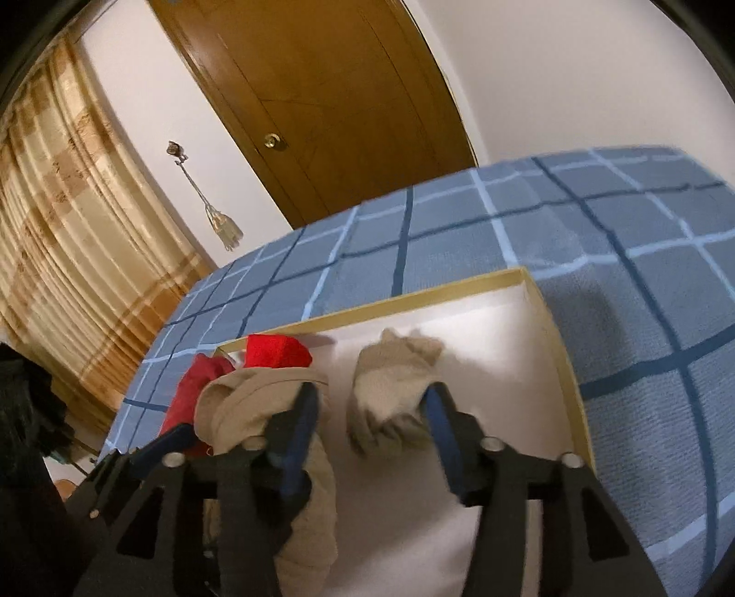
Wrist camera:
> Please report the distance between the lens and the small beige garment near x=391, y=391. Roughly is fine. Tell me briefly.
About 13 cm from the camera.
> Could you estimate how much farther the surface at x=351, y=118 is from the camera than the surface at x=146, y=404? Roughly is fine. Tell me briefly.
60 cm.
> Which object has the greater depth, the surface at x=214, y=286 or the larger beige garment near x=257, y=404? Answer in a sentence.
The surface at x=214, y=286 is further.
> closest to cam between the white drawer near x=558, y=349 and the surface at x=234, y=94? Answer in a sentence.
The white drawer near x=558, y=349 is closer to the camera.
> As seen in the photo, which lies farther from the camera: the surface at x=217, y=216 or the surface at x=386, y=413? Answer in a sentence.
I think the surface at x=217, y=216.
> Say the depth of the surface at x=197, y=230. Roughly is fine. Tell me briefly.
Somewhere near 110 cm.
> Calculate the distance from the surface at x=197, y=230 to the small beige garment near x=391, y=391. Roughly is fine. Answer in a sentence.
They're about 134 cm apart.
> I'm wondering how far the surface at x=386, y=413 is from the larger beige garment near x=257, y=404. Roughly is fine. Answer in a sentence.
It comes to 6 cm.
